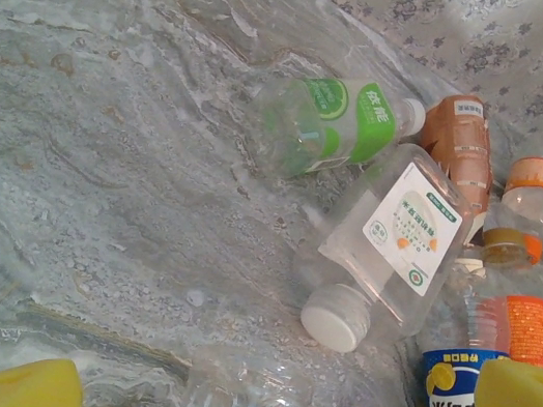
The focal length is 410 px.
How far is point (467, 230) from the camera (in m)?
0.307
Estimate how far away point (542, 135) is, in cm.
56.0
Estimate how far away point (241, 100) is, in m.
0.312
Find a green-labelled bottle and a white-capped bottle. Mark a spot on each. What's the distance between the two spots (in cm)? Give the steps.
Green-labelled bottle: pixel (334, 126), depth ≈ 26.9 cm
White-capped bottle: pixel (391, 245), depth ≈ 26.4 cm
Offset in the image plane ≈ 8.7 cm
Depth offset = 26.9 - 26.4 = 0.5 cm
Distance = √(offset in the image plane² + depth offset²) = √(8.7² + 0.5²) = 8.7 cm
